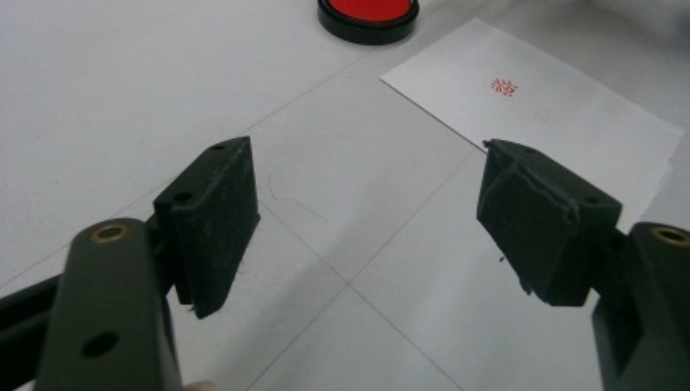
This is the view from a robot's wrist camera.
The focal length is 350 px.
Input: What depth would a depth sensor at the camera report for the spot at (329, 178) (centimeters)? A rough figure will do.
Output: 17 centimeters
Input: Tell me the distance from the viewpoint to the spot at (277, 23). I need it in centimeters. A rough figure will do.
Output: 23 centimeters
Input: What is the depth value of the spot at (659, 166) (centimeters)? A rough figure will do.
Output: 19 centimeters
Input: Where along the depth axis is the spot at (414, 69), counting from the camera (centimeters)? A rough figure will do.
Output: 22 centimeters
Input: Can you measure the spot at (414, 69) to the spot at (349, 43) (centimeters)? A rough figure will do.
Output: 5 centimeters
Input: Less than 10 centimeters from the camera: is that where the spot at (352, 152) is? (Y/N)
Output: N
